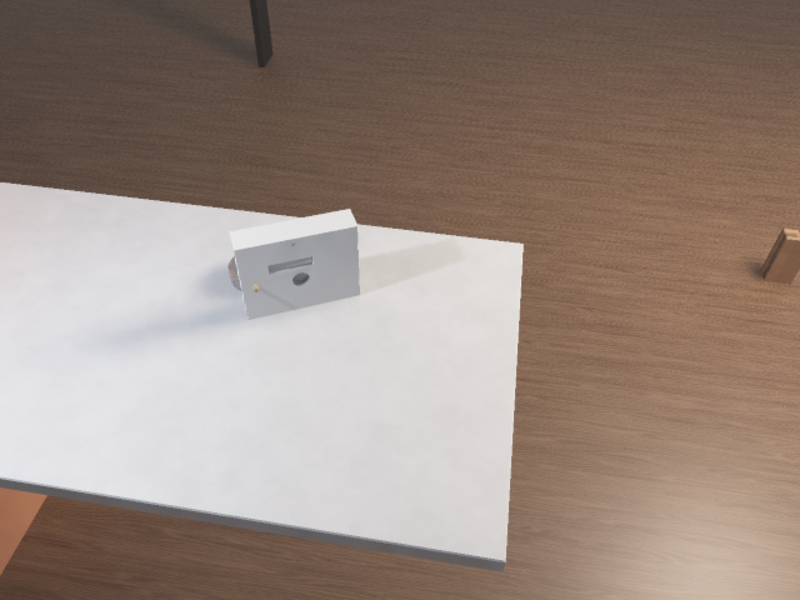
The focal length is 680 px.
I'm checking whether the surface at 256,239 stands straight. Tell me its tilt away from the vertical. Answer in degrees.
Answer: ~88 deg
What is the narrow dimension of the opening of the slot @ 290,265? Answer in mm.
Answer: ~19 mm
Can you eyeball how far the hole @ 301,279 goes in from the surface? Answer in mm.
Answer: ~14 mm
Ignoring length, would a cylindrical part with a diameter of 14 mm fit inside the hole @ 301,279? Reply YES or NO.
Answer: YES
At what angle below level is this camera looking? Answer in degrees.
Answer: ~45 deg
